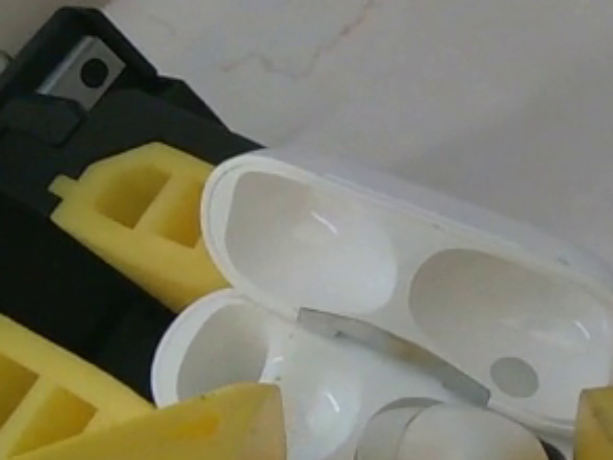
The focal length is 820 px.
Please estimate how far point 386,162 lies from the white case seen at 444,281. 0.371 m
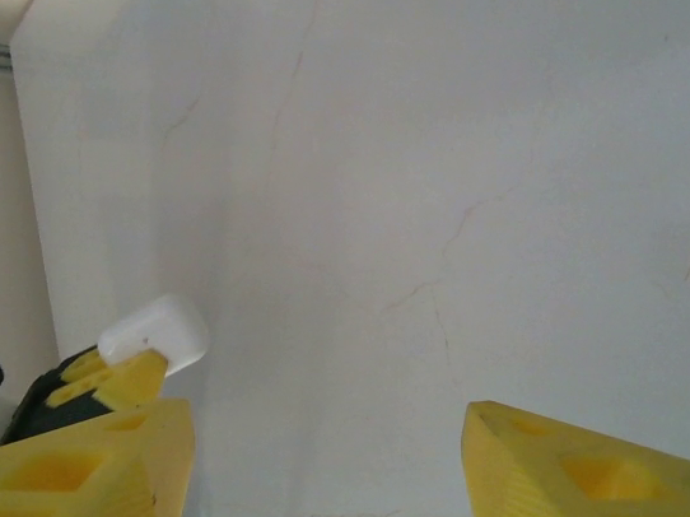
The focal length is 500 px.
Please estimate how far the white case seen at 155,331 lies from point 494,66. 0.232 m
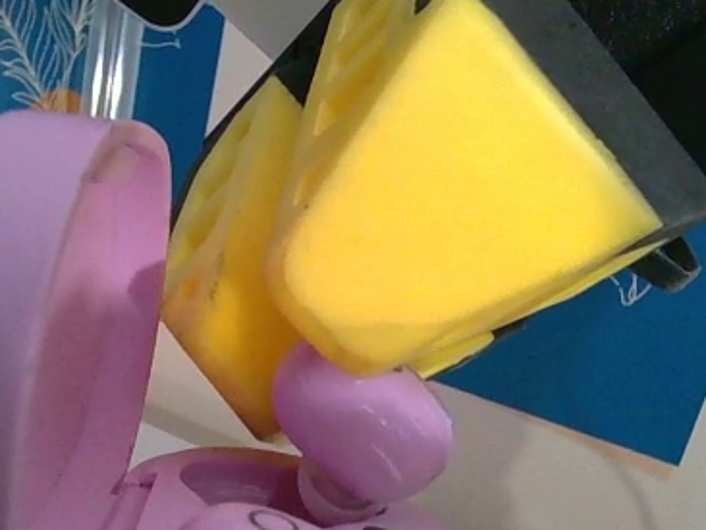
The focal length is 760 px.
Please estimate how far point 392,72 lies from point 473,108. 0.009 m
